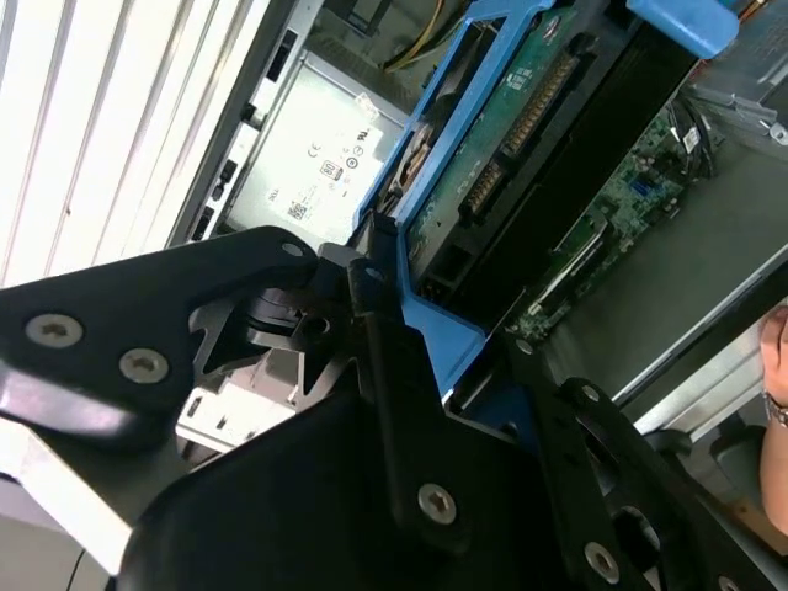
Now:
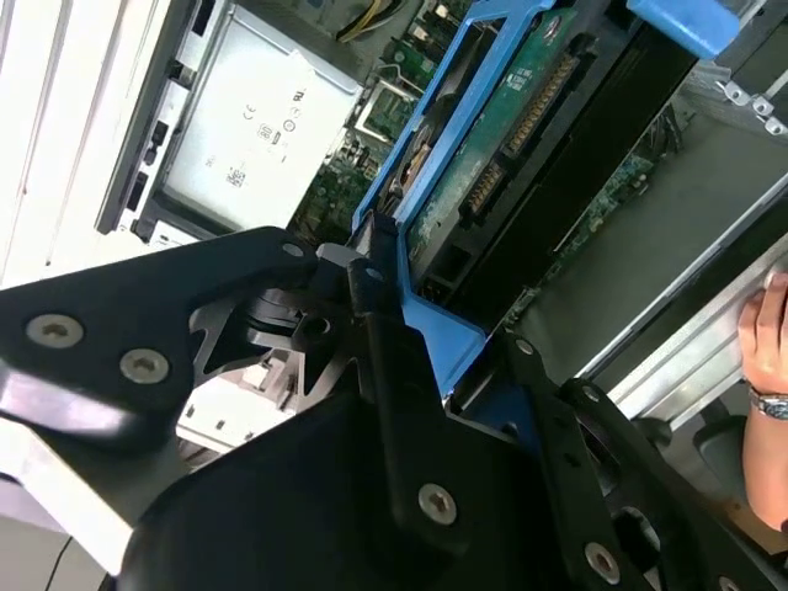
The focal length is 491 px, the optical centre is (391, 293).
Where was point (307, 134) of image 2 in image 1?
[368, 171]
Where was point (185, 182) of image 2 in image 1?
[247, 215]
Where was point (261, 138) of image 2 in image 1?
[324, 174]
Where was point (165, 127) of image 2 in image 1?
[234, 165]
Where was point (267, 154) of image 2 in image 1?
[329, 189]
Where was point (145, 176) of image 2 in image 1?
[212, 211]
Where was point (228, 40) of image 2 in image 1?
[297, 83]
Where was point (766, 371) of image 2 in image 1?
[786, 385]
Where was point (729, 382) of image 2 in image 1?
[749, 395]
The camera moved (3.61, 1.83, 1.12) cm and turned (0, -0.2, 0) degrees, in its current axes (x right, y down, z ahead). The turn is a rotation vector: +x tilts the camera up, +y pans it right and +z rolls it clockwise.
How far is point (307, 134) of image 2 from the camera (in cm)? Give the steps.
Match in image 1: (368, 171)
Lens distortion: small
Corrected for the turn = (368, 171) rotated by (0, 0.2, 0) degrees = (370, 171)
Parallax in x = 370 - 307 = 63 px
Pixels from centre = 370 - 391 = -21 px
Depth = (focal length * move right - pixels from centre * move ahead) / parallax = (491 * 3.61 - (-21) * 1.12) / 63 = (1772.51 - (-23.52)) / 63 = 1796.03 / 63 = 28.5 cm
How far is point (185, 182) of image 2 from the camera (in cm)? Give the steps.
Match in image 1: (247, 215)
Lens distortion: small
Corrected for the turn = (247, 215) rotated by (0, 0.2, 0) degrees = (249, 215)
Parallax in x = 249 - 185 = 64 px
Pixels from centre = 249 - 391 = -142 px
Depth = (focal length * move right - pixels from centre * move ahead) / parallax = (491 * 3.61 - (-142) * 1.12) / 64 = (1772.51 - (-159.04)) / 64 = 1931.55 / 64 = 30.2 cm
